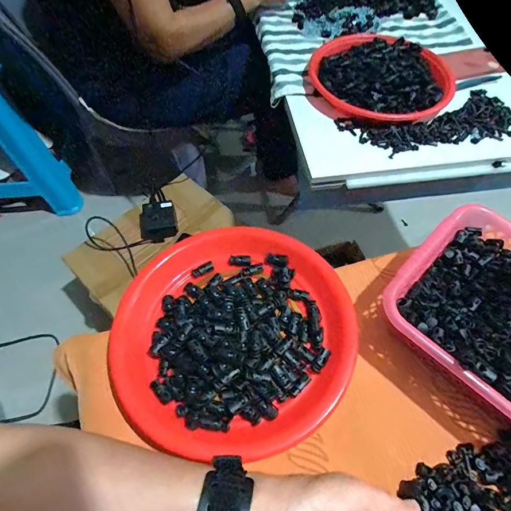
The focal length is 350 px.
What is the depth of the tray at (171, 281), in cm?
38.4
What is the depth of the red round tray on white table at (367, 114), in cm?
63.6
